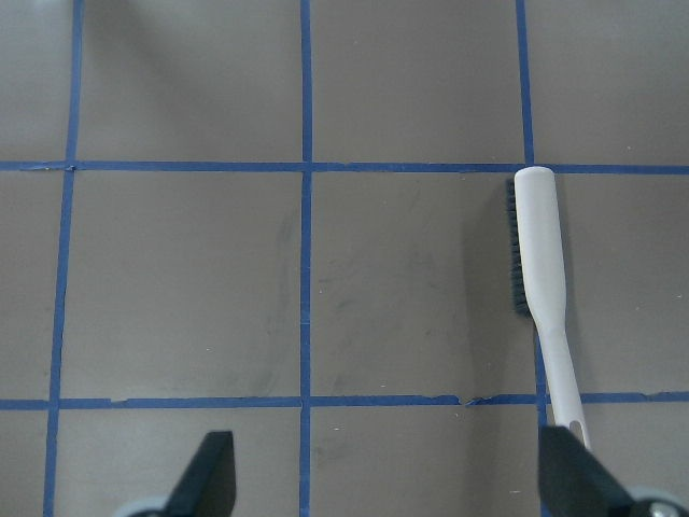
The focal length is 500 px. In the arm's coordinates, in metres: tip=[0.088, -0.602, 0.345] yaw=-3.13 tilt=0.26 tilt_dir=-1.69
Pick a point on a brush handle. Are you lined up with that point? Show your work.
Brush handle: pixel (534, 182)
Spot straight below the gripper: (348, 374)
Offset right in the image ≈ 0.177 m
Offset up in the image ≈ 0.180 m
Image right, in the arm's axes = (cos(yaw), sin(yaw)) = (cos(-3.13), sin(-3.13)) = (-1.000, -0.012)
Image up, in the arm's axes = (-sin(yaw), cos(yaw)) = (0.012, -1.000)
Move = offset right · image right + offset up · image up = 0.177 · (-1.000, -0.012) + 0.180 · (0.012, -1.000) = (-0.175, -0.182) m
New position = tip + move = (0.088, -0.602) + (-0.175, -0.182) = (-0.087, -0.784) m
Length of the move = √((-0.175)² + (-0.182)²) = 0.252 m
Lined up (within 0.02 m)? 0.252 ≥ 0.02, so no
